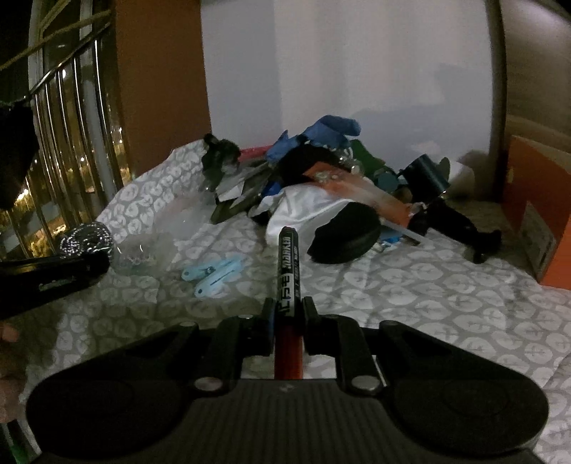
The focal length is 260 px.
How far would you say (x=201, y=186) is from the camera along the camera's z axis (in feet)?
1.209

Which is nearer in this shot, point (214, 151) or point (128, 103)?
point (128, 103)

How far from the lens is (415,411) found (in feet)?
0.148

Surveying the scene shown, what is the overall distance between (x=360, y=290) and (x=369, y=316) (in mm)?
25

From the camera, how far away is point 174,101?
31.2 cm

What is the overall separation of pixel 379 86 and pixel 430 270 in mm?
263

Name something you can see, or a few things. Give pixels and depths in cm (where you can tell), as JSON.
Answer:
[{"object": "marker", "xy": [288, 275], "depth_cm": 14.9}, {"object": "clear plastic bag", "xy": [150, 250]}, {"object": "black round case", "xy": [348, 237], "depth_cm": 20.9}, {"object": "blue glove", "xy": [321, 131], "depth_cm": 30.5}, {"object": "white cloth", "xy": [306, 211], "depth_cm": 24.7}, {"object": "patterned cloth", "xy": [410, 285], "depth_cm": 18.6}]

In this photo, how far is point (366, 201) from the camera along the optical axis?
24.7 centimetres

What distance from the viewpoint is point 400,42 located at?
0.858 feet

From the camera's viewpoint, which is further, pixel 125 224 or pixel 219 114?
pixel 219 114

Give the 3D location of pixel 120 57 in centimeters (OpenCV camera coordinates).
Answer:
(-19.1, -21.3, 20.2)

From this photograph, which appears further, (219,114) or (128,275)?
(219,114)

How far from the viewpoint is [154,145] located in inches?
11.72

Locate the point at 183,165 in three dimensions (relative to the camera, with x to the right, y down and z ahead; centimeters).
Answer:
(-14.7, -11.3, 34.8)

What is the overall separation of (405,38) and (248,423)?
0.414 meters

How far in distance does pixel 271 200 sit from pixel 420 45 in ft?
0.980

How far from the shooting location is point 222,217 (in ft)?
1.011

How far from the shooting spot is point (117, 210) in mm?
282
